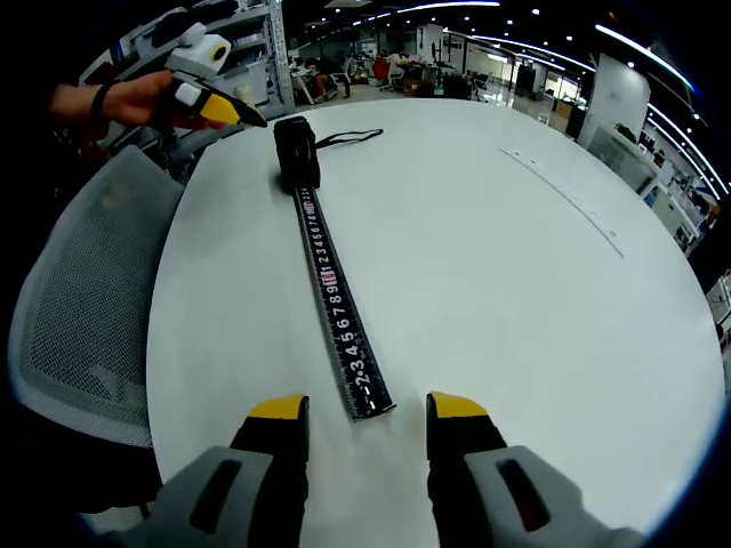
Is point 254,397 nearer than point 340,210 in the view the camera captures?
Yes

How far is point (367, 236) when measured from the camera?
0.22 metres

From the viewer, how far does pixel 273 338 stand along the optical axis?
0.537 feet

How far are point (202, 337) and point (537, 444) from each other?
26.9 cm

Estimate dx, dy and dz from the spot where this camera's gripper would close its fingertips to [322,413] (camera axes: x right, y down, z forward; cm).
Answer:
(-3.3, 2.1, 0.8)

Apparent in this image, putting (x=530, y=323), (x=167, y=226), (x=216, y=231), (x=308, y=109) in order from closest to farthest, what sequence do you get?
1. (x=530, y=323)
2. (x=216, y=231)
3. (x=167, y=226)
4. (x=308, y=109)

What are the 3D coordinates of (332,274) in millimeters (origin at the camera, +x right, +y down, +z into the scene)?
(-28, -6, 180)

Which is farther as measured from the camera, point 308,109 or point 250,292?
point 308,109

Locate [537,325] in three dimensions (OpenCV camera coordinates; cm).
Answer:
(13.7, 3.6, 16.0)

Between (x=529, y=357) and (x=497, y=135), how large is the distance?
1.670 ft

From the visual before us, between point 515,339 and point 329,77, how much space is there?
4.75 metres

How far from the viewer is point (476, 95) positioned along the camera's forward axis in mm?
3471

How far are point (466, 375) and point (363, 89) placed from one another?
5.55 metres

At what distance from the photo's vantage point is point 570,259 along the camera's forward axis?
0.20m

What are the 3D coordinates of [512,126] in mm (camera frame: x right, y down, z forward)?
(412, -451, 498)

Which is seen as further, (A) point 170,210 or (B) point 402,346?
(A) point 170,210

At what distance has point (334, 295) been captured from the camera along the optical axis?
169 mm

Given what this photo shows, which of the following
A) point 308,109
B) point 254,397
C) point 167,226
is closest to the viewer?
point 254,397

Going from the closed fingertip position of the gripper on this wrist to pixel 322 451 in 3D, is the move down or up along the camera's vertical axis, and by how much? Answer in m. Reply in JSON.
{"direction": "down", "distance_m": 0.041}

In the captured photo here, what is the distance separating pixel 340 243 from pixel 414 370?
12.8 cm

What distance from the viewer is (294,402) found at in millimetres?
94

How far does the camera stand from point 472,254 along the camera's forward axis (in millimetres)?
206

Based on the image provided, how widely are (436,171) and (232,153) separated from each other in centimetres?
41.1

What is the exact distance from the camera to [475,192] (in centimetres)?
26.6

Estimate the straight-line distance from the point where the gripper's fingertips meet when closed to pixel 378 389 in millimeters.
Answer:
3

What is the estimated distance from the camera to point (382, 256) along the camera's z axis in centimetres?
20.7

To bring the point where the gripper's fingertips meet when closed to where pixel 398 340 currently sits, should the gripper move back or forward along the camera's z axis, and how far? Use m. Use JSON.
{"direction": "forward", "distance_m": 0.036}
